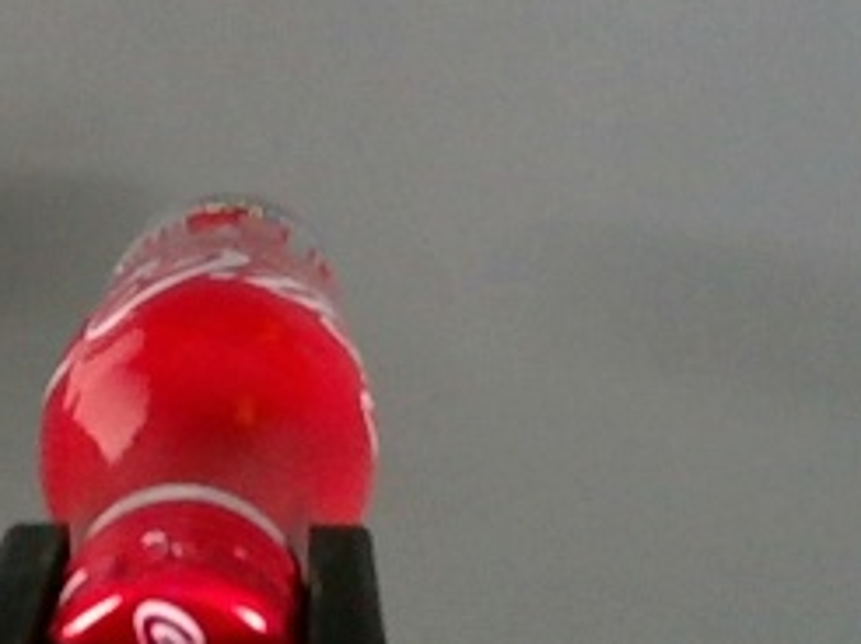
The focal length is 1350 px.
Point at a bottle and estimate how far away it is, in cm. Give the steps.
Position in the image: (211, 432)
Endpoints: (50, 509), (362, 509)
Size in the image = 362 - 50 = 312 px
Physical size ≈ 4.1 cm
Depth = focal length * physical size / size in the image = 1350 * 4.1 / 312 = 17.7 cm
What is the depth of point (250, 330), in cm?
18.4
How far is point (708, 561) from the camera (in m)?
0.55
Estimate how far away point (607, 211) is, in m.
0.53
